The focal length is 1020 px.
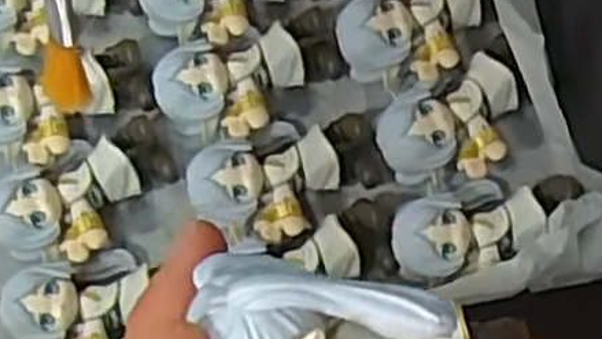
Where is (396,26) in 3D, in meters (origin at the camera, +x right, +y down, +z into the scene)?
(0.033, -0.049, 0.348)

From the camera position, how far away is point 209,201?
1.103 ft

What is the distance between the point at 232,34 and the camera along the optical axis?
35.4 centimetres

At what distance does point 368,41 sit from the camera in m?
0.347

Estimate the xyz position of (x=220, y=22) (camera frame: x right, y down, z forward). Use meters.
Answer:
(-0.028, -0.050, 0.353)

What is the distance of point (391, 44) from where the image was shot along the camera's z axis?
0.347 m

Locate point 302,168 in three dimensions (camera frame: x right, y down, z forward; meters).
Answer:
(0.001, 0.000, 0.341)

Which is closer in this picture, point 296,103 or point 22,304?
point 22,304

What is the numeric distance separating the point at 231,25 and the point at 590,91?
4.92 inches

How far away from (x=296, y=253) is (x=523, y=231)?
0.075 meters

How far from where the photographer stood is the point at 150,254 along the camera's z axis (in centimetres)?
35.6

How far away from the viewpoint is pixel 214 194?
0.335 meters

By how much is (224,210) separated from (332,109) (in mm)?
59

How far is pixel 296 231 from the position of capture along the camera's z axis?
0.339 meters

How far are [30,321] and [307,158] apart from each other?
4.06 inches

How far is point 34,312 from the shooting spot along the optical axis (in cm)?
32.9

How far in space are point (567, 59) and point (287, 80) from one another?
0.097 m

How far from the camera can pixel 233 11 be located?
35.2cm

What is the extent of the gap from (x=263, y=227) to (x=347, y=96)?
2.39 inches

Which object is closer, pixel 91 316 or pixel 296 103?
pixel 91 316
